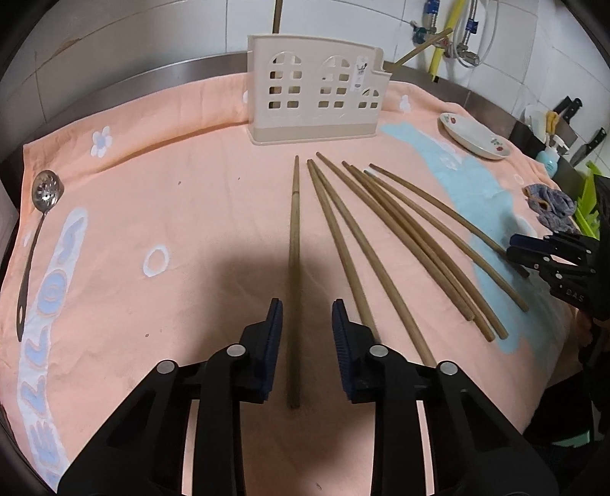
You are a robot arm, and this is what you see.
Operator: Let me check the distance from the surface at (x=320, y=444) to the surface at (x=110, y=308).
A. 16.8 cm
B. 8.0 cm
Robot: A. 16.8 cm
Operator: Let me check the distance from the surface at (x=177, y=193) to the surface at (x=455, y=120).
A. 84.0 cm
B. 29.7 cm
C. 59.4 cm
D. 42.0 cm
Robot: C. 59.4 cm
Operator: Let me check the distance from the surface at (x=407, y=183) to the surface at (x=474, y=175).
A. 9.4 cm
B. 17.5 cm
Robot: B. 17.5 cm
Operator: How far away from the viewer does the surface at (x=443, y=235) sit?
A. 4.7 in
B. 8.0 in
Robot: B. 8.0 in
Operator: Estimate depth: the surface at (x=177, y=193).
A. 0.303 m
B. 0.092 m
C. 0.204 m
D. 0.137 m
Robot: C. 0.204 m
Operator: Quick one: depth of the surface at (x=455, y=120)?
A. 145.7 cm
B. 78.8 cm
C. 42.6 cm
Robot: C. 42.6 cm
